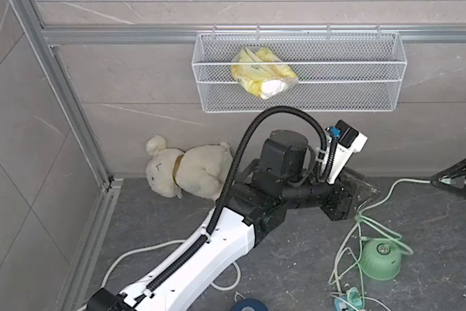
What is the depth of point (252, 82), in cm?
86.4
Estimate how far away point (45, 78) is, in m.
0.989
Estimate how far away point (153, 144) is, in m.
1.141
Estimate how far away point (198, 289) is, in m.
0.531
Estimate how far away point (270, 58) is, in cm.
90.9
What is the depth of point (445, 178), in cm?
67.6
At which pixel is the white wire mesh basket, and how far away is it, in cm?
(327, 77), 90.6 cm
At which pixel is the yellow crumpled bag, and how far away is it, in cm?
(259, 70), 86.6 cm
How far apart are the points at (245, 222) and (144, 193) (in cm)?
70.8
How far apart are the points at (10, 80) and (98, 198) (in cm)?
44.4
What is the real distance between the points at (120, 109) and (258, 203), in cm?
68.0
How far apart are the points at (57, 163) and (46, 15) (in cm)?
32.3
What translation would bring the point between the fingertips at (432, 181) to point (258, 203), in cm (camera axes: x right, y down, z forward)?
-26.9, 3.6, -9.7
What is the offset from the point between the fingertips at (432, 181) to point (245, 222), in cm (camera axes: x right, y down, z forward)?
-28.5, 6.3, -12.1
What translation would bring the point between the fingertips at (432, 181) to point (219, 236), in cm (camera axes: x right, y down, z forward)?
-31.6, 8.0, -13.9
